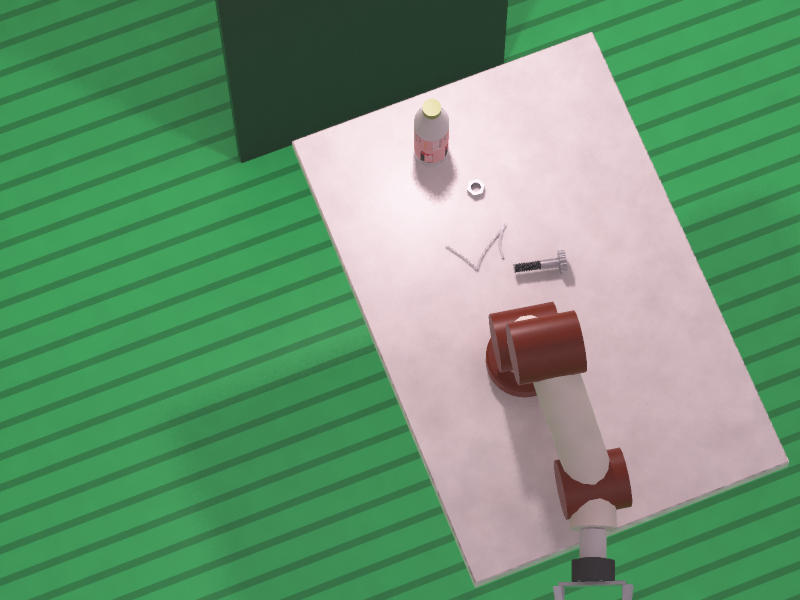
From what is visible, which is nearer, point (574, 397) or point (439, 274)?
point (574, 397)

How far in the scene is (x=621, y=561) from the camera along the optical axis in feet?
17.868

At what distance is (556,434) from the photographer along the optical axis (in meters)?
4.366

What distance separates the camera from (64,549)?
545.9cm

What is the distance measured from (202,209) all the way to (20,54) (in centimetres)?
49.7

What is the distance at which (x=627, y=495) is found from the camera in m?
4.430

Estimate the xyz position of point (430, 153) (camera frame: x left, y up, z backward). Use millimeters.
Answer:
(-49, 237, -4715)

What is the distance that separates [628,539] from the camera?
546.0cm

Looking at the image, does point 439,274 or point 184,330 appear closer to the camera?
point 439,274

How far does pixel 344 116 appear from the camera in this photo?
18.709ft

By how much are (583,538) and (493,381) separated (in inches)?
13.18

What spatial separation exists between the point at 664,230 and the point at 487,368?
1.238 ft

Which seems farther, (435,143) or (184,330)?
(184,330)

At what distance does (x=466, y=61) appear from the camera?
5.685m

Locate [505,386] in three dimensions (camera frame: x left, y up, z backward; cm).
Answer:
(-16.7, -13.7, -460.7)

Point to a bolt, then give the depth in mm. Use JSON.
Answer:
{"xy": [544, 264], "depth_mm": 4681}

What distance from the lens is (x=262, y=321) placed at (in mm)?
5609

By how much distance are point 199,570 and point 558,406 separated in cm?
132.6
